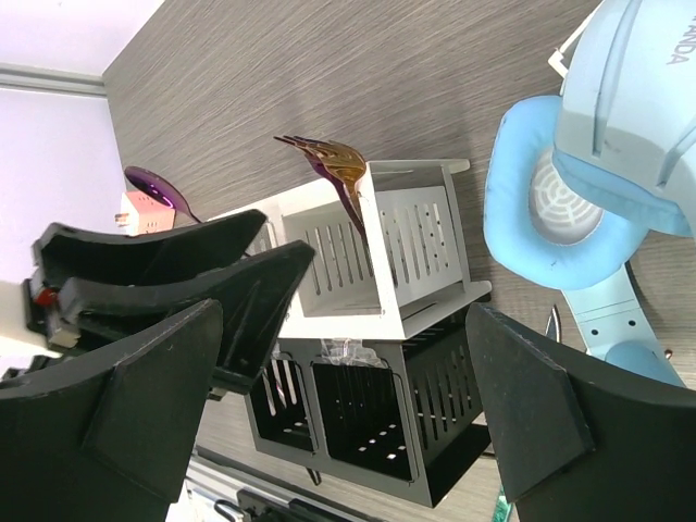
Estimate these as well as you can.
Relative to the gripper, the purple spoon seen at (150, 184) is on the left.
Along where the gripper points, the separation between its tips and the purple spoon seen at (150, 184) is 17.2 cm.
